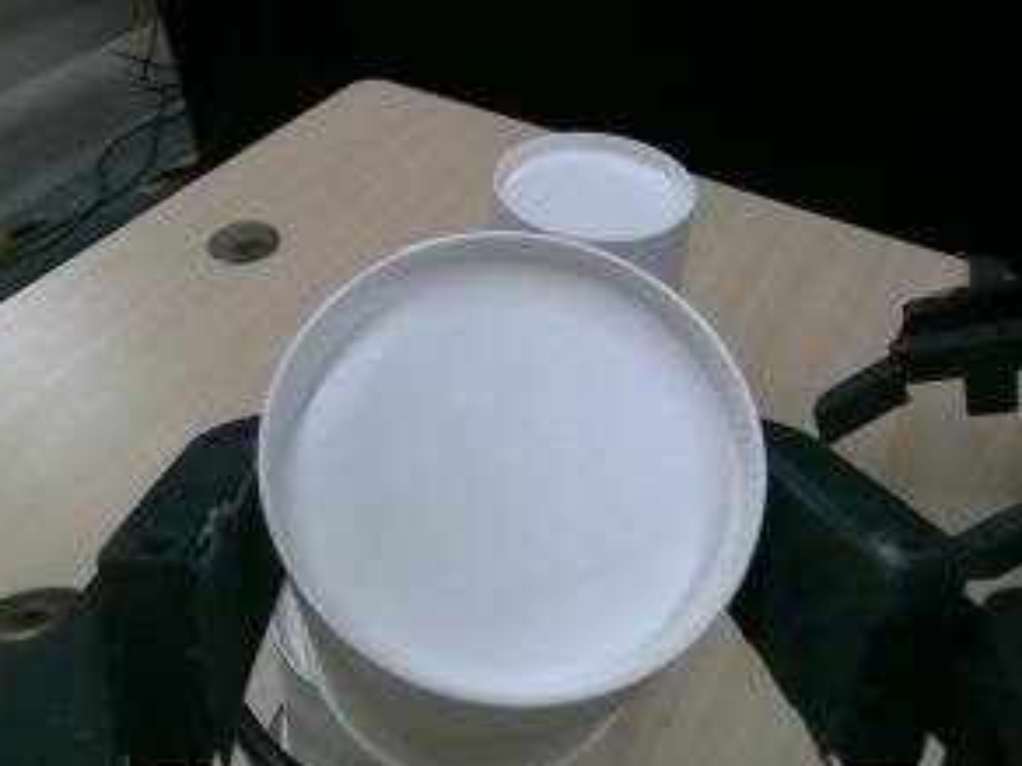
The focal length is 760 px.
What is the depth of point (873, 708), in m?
0.072
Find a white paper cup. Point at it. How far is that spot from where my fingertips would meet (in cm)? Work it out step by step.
Where the fingertips would meet: at (489, 470), depth ≈ 11.4 cm
White paper cup: at (589, 187), depth ≈ 20.3 cm
Ahead = object depth - fingertip depth = 20.3 - 11.4 = 8.9 cm
Right of the fingertips ≈ 3.5 cm
Down from the fingertips ≈ -7.0 cm
Straight-line distance = √(ahead² + right² + down²) = √(8.9² + 3.5² + (-7.0)²) = 11.9 cm
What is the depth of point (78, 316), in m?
0.464
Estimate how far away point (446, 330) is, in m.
0.087
